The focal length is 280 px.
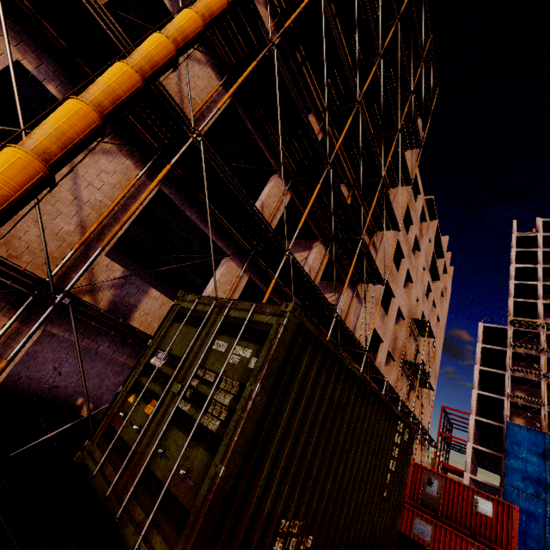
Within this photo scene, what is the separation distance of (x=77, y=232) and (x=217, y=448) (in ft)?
17.6

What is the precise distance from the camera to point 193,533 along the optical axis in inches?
86.5

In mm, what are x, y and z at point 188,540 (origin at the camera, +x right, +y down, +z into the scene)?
(-701, 2150, 2230)

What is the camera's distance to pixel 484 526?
672 inches

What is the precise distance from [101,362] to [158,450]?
42.3 ft

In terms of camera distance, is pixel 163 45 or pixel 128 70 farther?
pixel 163 45

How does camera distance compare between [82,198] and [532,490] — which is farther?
[532,490]

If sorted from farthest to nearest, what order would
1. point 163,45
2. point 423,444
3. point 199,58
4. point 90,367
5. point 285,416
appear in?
1. point 423,444
2. point 90,367
3. point 199,58
4. point 163,45
5. point 285,416

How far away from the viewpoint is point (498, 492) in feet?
143

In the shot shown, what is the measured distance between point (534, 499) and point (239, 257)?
49.9 m

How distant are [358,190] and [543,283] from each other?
58190 mm

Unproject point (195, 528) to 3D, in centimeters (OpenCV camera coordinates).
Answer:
(-64, 204, 221)

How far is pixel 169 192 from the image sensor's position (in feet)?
23.7

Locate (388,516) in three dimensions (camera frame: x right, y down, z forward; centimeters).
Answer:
(225, 482, 548)

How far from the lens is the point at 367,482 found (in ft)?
15.5

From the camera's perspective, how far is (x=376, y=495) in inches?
196

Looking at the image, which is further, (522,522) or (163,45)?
(522,522)

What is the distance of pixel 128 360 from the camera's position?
21.7 ft

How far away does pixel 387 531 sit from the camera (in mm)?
5422

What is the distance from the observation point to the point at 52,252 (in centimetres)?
543

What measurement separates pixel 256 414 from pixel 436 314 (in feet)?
131

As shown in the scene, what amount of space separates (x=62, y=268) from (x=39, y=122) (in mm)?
5139

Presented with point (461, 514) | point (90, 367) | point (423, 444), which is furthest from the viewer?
point (423, 444)
